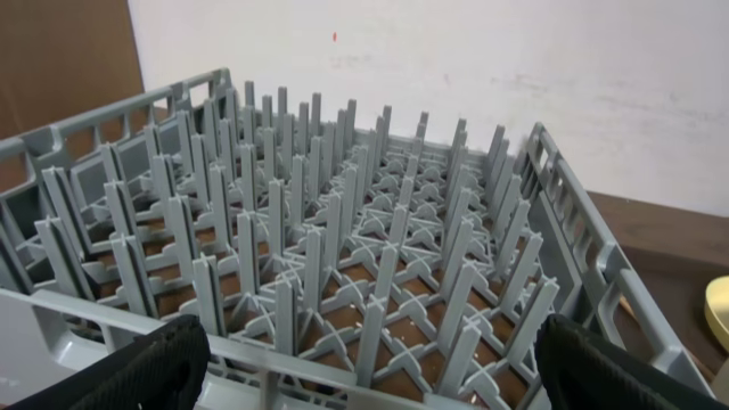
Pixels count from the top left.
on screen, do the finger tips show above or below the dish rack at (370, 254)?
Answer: below
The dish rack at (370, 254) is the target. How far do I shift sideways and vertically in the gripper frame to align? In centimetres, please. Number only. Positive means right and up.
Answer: (0.3, -12.4)
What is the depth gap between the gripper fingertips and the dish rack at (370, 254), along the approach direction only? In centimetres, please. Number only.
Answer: 22.4
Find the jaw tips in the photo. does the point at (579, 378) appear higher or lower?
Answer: lower
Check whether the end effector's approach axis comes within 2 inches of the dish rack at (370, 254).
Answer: no
